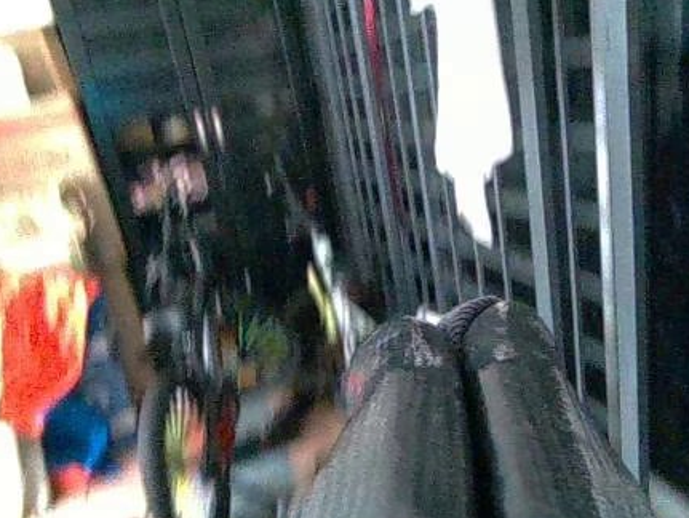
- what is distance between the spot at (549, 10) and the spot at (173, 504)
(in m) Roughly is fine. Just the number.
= 1.07
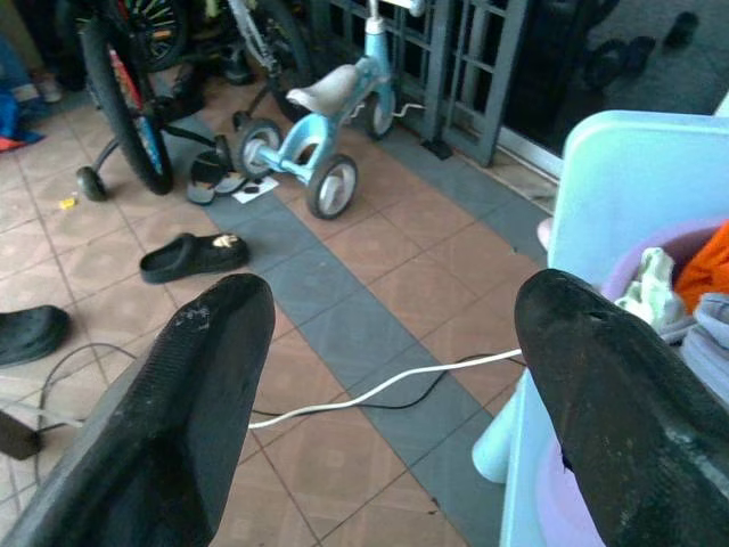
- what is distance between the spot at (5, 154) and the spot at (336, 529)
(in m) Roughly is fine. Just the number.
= 1.46
